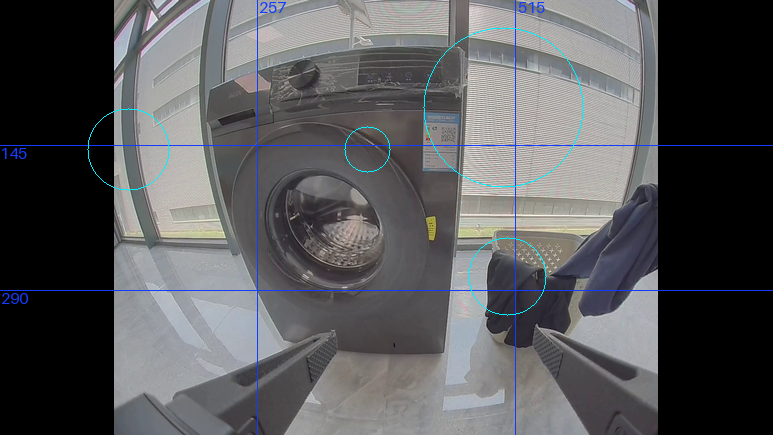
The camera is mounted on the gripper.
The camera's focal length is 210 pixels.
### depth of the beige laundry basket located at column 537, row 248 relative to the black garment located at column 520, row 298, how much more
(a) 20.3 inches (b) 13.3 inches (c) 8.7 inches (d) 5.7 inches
(c)

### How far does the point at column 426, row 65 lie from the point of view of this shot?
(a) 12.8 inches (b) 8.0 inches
(a)

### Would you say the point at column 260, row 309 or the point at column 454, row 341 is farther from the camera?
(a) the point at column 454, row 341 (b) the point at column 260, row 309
(b)

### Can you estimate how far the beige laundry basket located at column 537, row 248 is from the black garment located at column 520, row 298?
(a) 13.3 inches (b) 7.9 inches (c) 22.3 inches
(a)

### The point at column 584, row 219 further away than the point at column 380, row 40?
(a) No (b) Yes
(b)

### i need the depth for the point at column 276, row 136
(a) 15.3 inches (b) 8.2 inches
(a)

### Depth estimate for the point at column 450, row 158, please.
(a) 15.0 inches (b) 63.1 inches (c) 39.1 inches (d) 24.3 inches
(a)

